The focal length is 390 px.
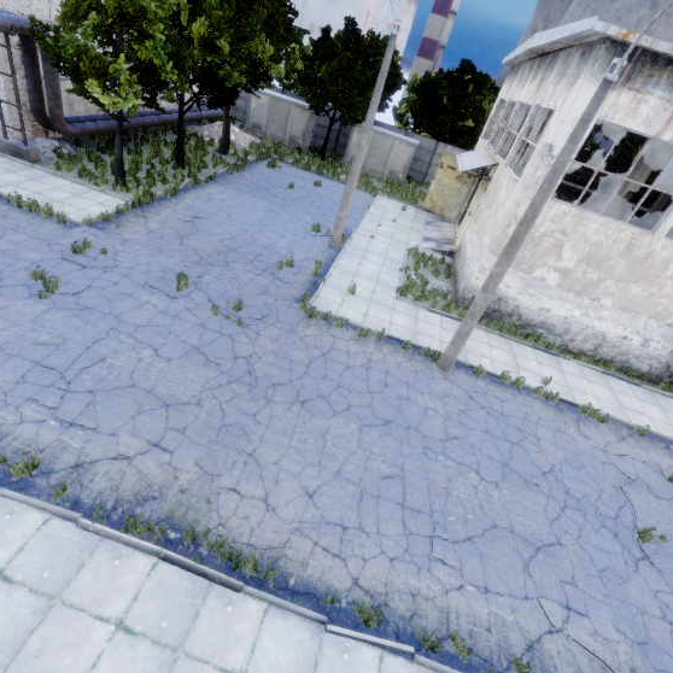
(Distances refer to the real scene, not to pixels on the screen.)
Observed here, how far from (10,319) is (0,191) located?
8363 mm

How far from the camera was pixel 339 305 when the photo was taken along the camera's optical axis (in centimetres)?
1462

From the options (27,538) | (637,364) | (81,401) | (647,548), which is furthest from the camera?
(637,364)

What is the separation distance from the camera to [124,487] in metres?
7.33

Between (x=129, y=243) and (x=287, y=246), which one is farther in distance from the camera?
(x=287, y=246)

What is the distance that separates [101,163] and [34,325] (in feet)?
38.6

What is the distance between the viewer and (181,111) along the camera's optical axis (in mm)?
20052

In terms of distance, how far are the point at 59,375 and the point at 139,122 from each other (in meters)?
20.5

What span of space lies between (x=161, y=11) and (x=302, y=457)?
17.0 meters

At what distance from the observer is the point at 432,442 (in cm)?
1041

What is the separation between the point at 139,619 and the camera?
233 inches

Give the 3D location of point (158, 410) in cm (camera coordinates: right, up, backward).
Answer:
(-408, -169, -885)

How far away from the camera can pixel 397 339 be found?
1371 cm

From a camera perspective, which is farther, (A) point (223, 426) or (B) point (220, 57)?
(B) point (220, 57)

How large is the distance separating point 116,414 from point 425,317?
11353 mm

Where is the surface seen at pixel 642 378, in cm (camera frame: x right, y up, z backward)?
(1279, -171, -1633)

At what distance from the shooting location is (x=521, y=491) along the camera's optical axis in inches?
390

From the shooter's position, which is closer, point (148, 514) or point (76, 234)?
point (148, 514)

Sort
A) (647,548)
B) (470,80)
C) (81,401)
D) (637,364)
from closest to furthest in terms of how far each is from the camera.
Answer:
1. (81,401)
2. (647,548)
3. (637,364)
4. (470,80)

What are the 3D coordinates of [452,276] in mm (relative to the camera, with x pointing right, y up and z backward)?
(5989, 3110, -19883)

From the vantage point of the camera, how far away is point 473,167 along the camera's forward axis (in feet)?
64.2

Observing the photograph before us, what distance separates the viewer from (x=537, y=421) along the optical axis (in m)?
12.3

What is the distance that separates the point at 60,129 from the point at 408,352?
19529 millimetres
